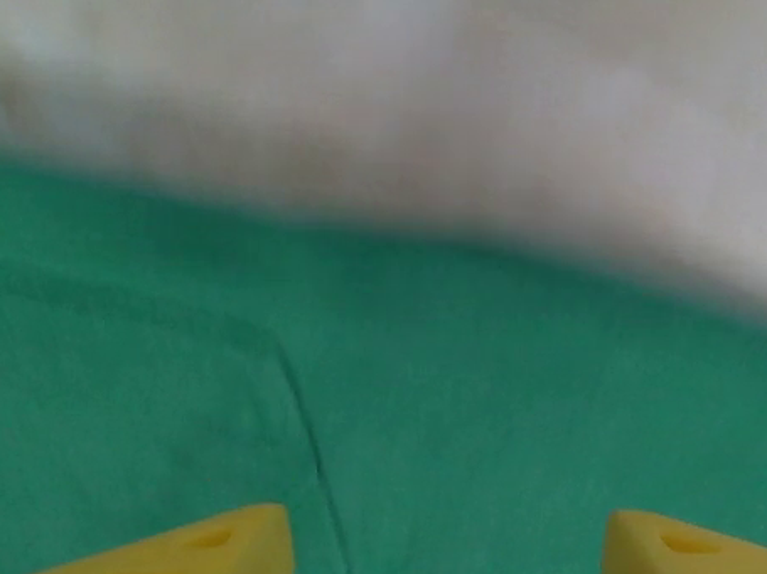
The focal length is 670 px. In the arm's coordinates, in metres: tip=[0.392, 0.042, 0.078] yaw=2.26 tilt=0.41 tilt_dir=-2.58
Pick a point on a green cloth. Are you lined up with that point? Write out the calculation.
Green cloth: at (140, 367)
Spot straight below the gripper: (434, 439)
Offset right in the image ≈ -0.066 m
Offset up in the image ≈ 0.016 m
Image right, in the arm's axes = (cos(yaw), sin(yaw)) = (cos(2.26), sin(2.26)) = (-0.636, 0.772)
Image up, in the arm's axes = (-sin(yaw), cos(yaw)) = (-0.772, -0.636)
Move = offset right × image right + offset up × image up = -0.066 × (-0.636, 0.772) + 0.016 × (-0.772, -0.636) = (0.030, -0.061) m
New position = tip + move = (0.392, 0.042) + (0.030, -0.061) = (0.422, -0.019) m
Length of the move = √(0.030² + (-0.061)²) = 0.068 m
Lined up (within 0.02 m)? 0.068 ≥ 0.02, so no
